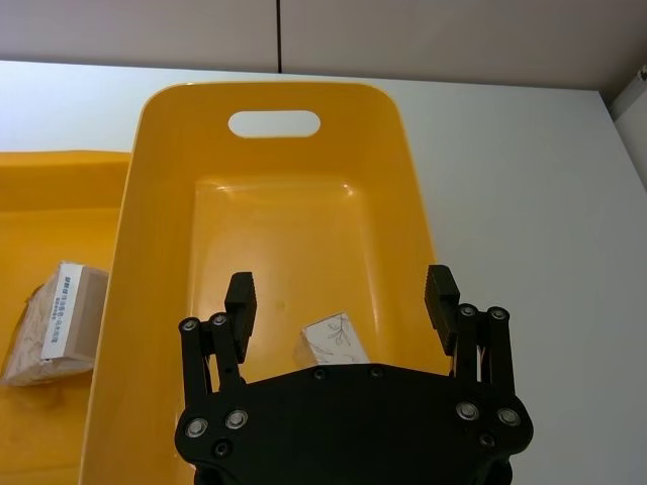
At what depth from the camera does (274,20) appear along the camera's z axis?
45.0 cm

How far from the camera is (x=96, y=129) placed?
45.6 cm

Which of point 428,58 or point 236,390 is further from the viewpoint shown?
point 428,58

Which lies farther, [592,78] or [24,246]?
[592,78]

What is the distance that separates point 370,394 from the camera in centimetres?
11.5

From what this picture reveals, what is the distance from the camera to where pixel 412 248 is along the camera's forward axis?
0.965 ft

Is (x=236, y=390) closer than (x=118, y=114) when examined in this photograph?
Yes

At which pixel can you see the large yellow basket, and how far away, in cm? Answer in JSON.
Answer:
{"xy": [163, 202], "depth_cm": 33.1}

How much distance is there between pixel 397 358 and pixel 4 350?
32.2cm

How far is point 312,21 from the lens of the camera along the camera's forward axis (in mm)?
449

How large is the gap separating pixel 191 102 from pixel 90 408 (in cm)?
22.7

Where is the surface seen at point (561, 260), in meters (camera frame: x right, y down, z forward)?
(0.246, 0.019, 0.411)

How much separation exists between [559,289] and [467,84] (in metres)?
0.286

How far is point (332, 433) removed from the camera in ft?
0.343

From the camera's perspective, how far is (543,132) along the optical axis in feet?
1.614

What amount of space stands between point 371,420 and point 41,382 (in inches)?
11.74

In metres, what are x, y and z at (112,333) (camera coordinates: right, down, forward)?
(-0.127, 0.055, 0.235)

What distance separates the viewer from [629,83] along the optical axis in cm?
51.7
